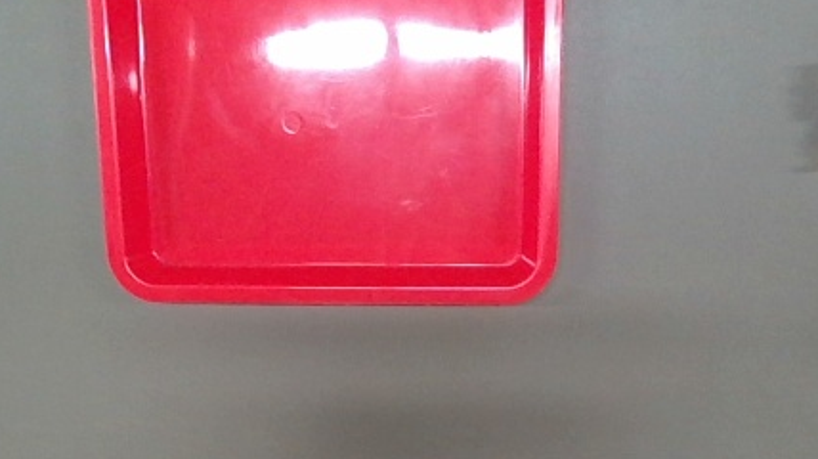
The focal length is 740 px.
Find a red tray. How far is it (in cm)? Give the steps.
Position in the image: (327, 98)
Edges: (98, 113), (559, 113)
Size in the image = 559 − 98 = 461 px
Physical size ≈ 33.0 cm
Distance from the camera = focal length × physical size ÷ size in the image = 740 × 33.0 ÷ 461 = 53.0 cm
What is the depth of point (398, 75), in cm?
54.4
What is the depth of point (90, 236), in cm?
57.6
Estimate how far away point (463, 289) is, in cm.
54.4
